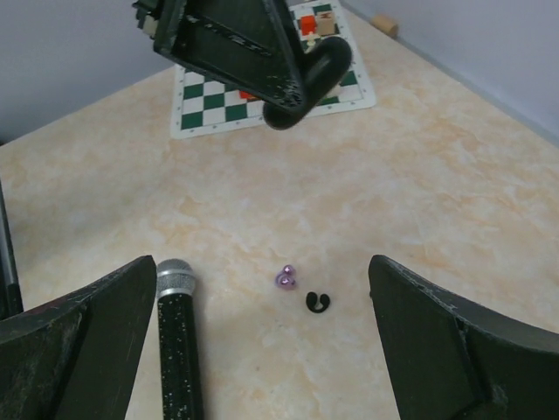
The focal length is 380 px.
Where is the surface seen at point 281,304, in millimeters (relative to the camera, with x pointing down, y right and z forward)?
(107, 2, 432)

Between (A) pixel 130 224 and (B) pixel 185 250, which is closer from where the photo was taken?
(B) pixel 185 250

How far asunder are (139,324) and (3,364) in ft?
0.217

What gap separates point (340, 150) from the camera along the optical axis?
551 mm

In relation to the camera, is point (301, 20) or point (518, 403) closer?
point (518, 403)

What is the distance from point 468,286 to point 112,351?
1.338ft

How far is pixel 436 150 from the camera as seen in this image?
530mm

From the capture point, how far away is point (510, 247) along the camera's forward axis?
0.439 metres

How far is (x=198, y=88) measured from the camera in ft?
2.188

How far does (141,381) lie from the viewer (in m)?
0.402

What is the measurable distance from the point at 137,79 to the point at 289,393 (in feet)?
2.186

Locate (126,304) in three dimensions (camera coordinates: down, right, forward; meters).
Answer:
(0.029, -0.047, 0.115)

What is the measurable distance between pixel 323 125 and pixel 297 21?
296 millimetres

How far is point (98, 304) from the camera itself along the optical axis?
9.6cm

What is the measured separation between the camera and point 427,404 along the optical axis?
0.317ft

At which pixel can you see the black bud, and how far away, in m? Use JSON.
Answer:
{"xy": [317, 302], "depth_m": 0.427}

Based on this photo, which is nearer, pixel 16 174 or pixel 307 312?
pixel 307 312

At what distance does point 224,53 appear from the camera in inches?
7.95

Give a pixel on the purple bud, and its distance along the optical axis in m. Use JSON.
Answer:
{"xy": [286, 278], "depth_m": 0.437}
